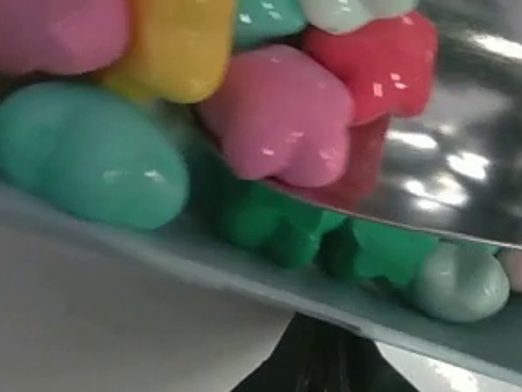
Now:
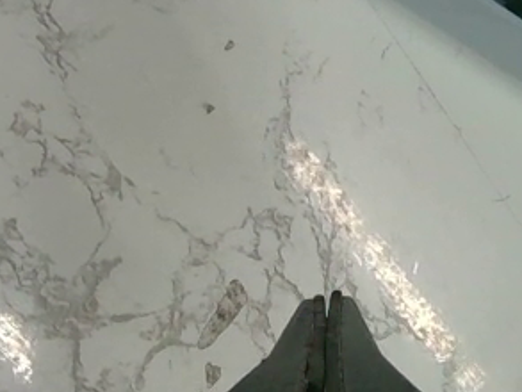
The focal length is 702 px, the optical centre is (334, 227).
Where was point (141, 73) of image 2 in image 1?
out of view
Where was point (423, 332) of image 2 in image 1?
out of view
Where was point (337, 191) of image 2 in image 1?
out of view
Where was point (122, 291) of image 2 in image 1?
out of view
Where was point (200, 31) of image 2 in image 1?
out of view
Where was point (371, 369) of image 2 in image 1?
on the gripper
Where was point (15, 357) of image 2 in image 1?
out of view
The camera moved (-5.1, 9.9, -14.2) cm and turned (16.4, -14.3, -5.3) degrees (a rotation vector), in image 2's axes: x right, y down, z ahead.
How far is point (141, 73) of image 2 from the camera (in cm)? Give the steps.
Match in image 1: out of view, so can't triangulate
Estimated depth ≈ 23.1 cm
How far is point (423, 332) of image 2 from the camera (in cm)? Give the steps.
Match in image 1: out of view, so can't triangulate
Estimated depth ≈ 27.3 cm
